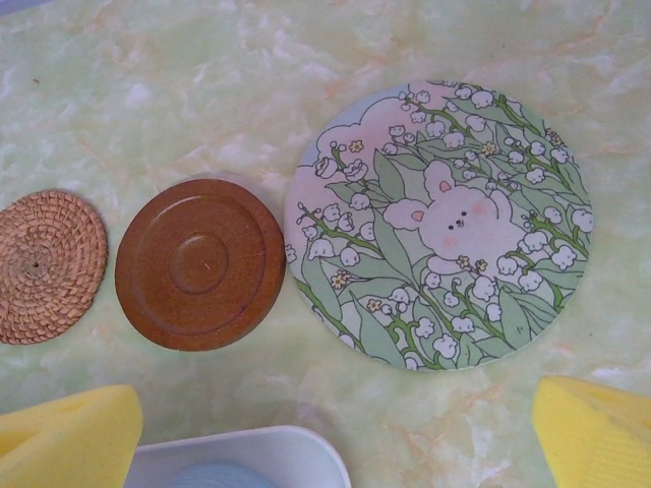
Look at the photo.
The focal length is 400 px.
Prompt: Which side edge, left or right, would the brown wooden coaster at (199,266) leave the frame through if it took the shortest horizontal path out?
Response: left

Prompt: After flipping this image so top swaps with bottom, is the bunny-print coaster at (439,212) on the left or right?
Response: right

